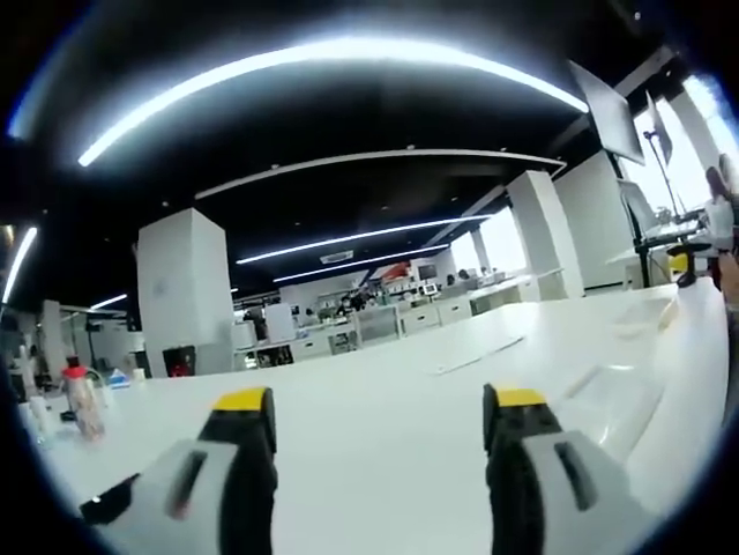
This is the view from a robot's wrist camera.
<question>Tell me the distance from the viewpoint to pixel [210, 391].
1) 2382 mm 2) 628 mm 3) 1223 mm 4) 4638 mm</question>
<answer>2) 628 mm</answer>
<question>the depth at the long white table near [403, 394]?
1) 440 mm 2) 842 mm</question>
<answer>1) 440 mm</answer>
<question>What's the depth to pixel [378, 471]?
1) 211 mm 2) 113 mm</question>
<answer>1) 211 mm</answer>
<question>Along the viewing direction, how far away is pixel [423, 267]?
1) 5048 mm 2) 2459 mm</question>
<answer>1) 5048 mm</answer>
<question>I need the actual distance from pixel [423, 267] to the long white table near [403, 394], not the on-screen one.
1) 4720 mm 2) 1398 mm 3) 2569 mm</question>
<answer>1) 4720 mm</answer>
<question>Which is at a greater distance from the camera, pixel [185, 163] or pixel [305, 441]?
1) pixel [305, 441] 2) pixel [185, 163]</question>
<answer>2) pixel [185, 163]</answer>
